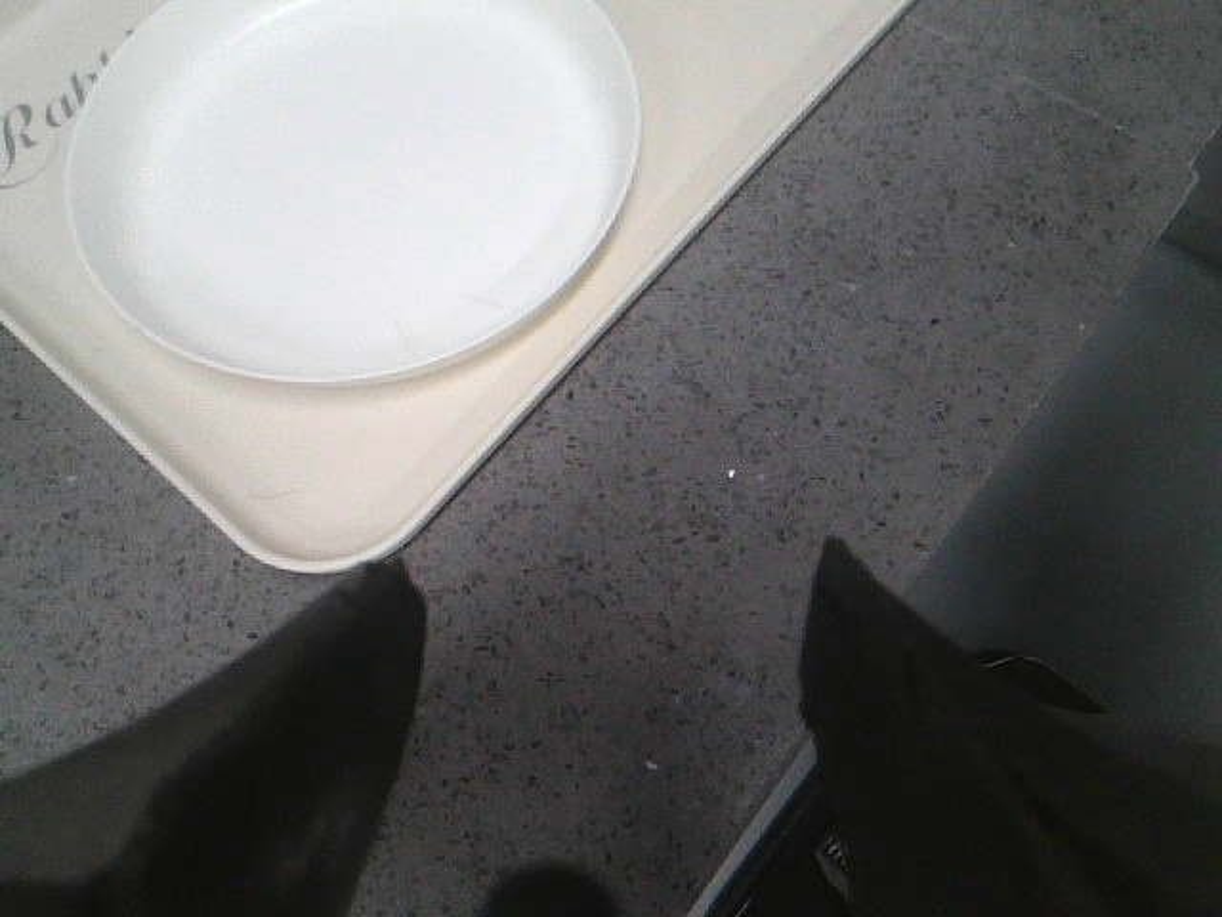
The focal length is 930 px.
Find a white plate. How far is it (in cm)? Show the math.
Location: (325, 190)
Edges: (67, 191), (625, 191)
Apparent size = 625 - 67 = 558 px
True size ~ 17.6 cm
Depth = focal length * true size / apparent size = 930 * 17.6 / 558 = 29.3 cm
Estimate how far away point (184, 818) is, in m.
0.07
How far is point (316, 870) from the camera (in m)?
0.09
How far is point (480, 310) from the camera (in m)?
0.29
